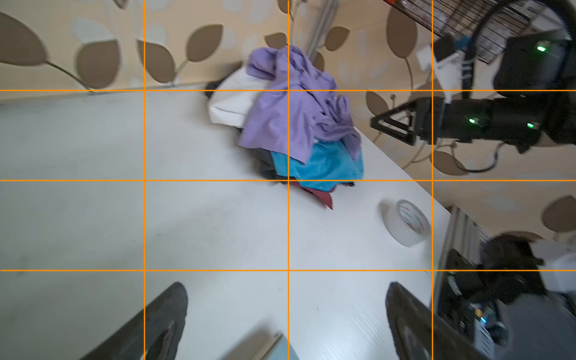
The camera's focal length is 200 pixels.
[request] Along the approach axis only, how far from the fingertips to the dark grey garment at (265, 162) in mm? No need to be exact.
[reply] 319 mm.
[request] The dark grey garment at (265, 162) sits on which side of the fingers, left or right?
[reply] Left.
